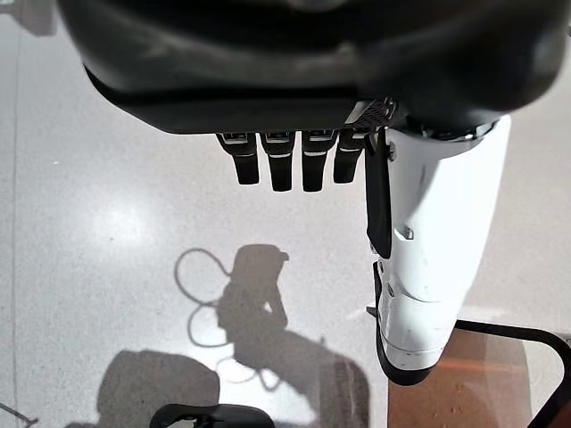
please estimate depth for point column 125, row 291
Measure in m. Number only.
0.471

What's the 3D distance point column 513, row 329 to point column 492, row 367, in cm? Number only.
38.6

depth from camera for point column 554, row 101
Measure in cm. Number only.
84.5

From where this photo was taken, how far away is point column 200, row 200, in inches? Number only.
22.0

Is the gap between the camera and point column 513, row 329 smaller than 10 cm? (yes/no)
No

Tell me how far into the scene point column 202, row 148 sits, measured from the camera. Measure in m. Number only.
0.607

